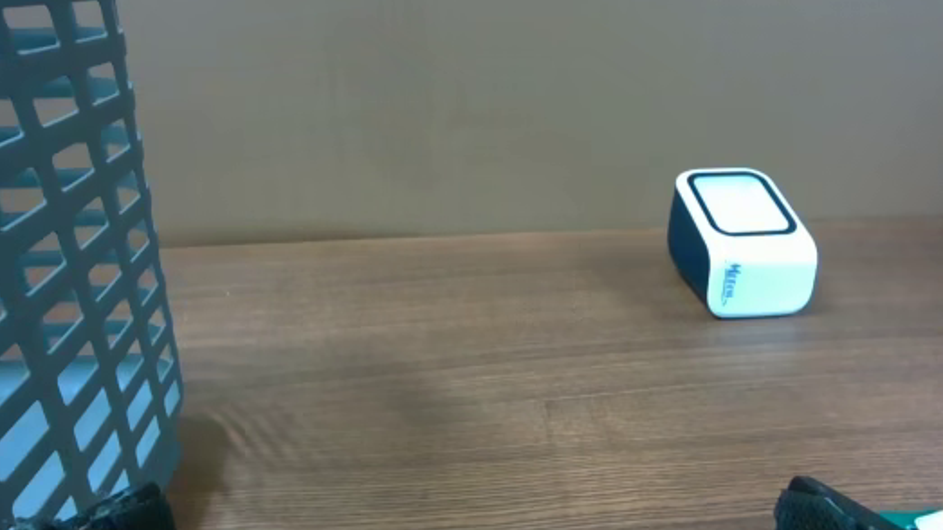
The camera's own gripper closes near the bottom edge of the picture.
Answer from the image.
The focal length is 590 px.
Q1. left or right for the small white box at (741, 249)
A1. right

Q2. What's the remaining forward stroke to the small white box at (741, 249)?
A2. about 35.1 centimeters

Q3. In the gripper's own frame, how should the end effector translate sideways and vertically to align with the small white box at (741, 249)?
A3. 20.1 centimeters to the right and 8.6 centimeters down

